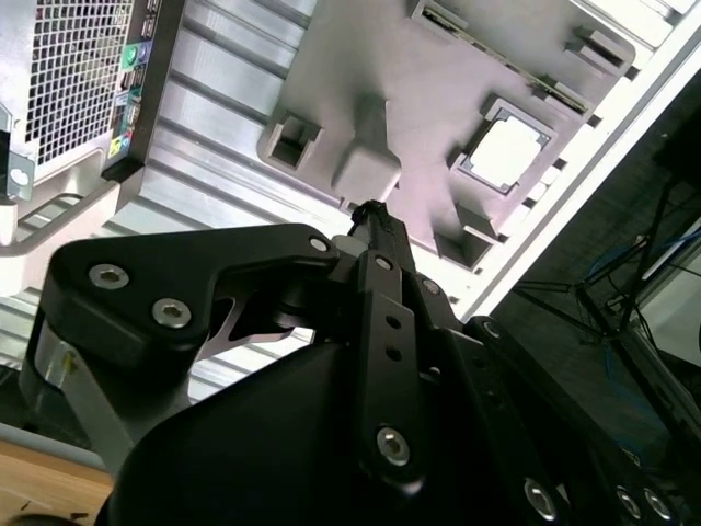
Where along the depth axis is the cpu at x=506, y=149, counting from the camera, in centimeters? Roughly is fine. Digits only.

33

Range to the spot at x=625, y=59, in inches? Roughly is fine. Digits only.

11

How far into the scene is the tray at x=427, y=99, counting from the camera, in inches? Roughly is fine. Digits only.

13

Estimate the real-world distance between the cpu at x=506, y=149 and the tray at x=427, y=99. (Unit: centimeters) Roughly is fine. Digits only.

7

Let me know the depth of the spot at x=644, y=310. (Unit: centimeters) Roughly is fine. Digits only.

128

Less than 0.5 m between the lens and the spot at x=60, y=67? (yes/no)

Yes

